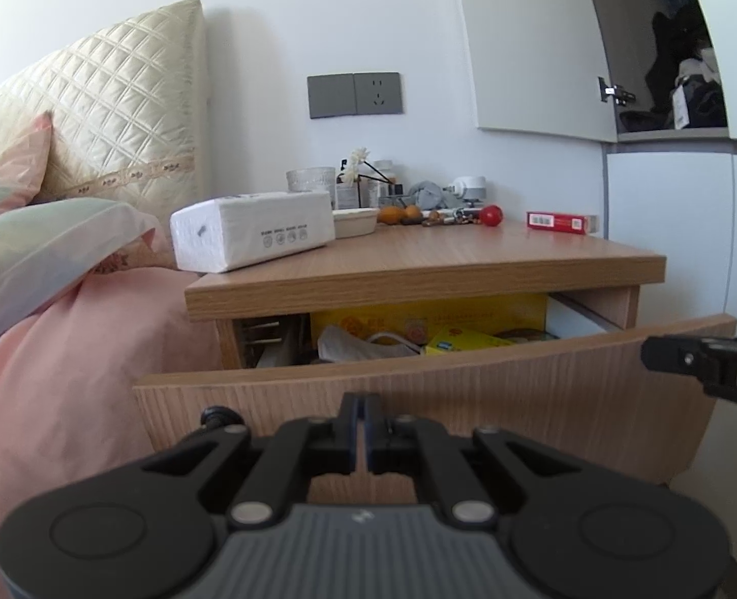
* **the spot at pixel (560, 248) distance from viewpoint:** 0.292 m
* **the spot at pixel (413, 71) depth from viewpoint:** 0.612 m
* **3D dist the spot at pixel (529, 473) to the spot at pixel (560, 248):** 0.271 m
